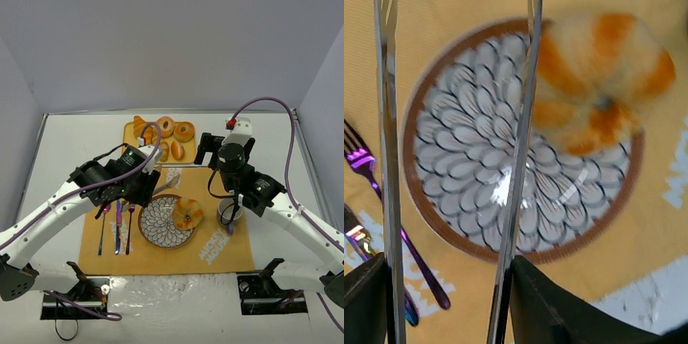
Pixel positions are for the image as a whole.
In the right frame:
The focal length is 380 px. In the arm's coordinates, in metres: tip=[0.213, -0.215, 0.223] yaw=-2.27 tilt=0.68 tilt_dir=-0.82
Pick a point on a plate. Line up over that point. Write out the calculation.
Plate: at (469, 145)
Where the gripper would land: (440, 191)
Error right in the image ≈ 0.027 m
Error up in the image ≈ 0.041 m
Image right, in the arm's axes = (cos(yaw), sin(yaw)) = (cos(-2.27), sin(-2.27)) = (-0.644, -0.765)
Image up, in the arm's axes = (-sin(yaw), cos(yaw)) = (0.765, -0.644)
Move = error right × image right + error up × image up = 0.027 × (-0.644, -0.765) + 0.041 × (0.765, -0.644) = (0.014, -0.047) m
New position = tip + move = (0.213, -0.215) + (0.014, -0.047) = (0.227, -0.262) m
Distance to move = √(0.014² + (-0.047)²) = 0.049 m
Lined up already (within 0.02 m)? 0.049 ≥ 0.02, so no
